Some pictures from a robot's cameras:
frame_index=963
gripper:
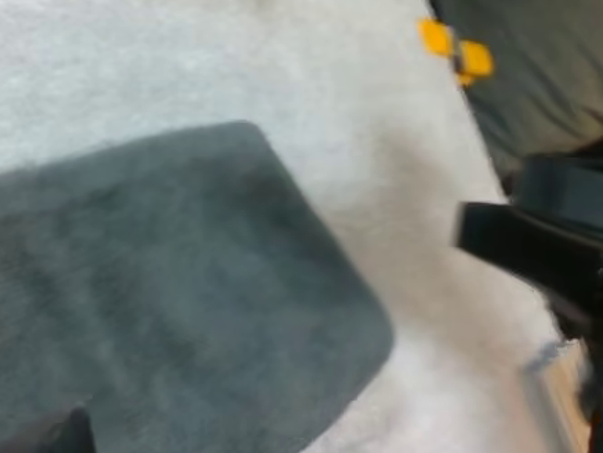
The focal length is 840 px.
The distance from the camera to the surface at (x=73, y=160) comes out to 0.32 meters.
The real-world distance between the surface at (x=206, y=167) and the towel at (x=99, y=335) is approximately 0.10 meters.
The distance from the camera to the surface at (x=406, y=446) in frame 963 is 0.43 meters.
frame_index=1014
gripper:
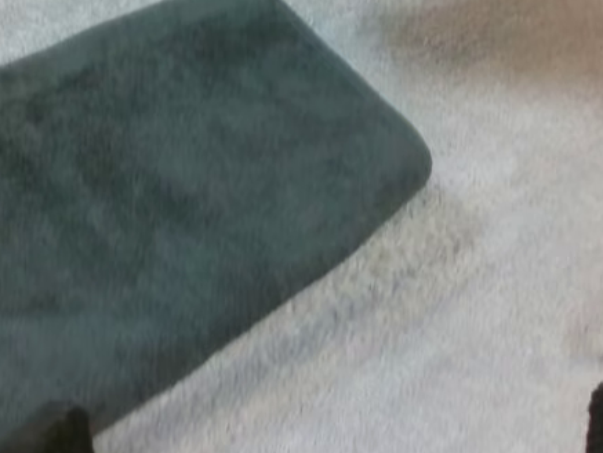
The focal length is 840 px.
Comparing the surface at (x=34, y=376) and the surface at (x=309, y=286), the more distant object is the surface at (x=309, y=286).
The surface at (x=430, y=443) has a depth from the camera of 0.37 meters.
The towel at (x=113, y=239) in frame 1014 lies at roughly 0.33 meters from the camera.
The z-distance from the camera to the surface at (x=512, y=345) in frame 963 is 0.56 meters.
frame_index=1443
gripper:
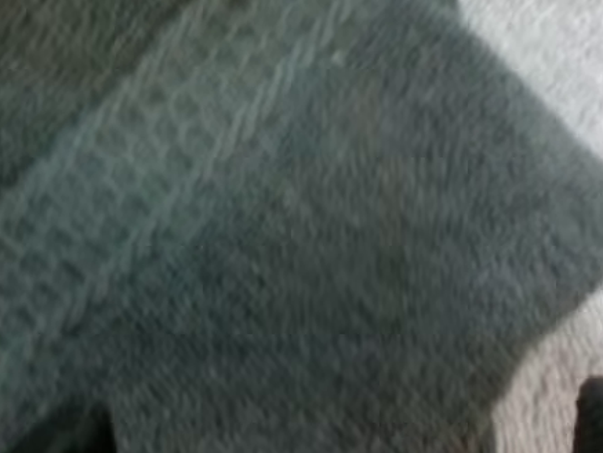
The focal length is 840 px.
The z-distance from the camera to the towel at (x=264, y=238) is 0.17 meters.
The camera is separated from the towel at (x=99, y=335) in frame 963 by 0.30 meters.
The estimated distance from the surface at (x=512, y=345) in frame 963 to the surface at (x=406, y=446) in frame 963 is 0.16 meters.
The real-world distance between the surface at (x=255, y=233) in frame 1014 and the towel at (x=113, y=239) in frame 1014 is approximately 0.06 meters.
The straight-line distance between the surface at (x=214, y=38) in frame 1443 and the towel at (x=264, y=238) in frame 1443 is 0.04 meters.
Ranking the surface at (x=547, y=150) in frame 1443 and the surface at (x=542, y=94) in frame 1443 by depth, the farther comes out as the surface at (x=542, y=94) in frame 1443.
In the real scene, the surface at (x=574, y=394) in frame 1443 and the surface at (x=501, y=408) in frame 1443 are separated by 0.02 meters, point to point.
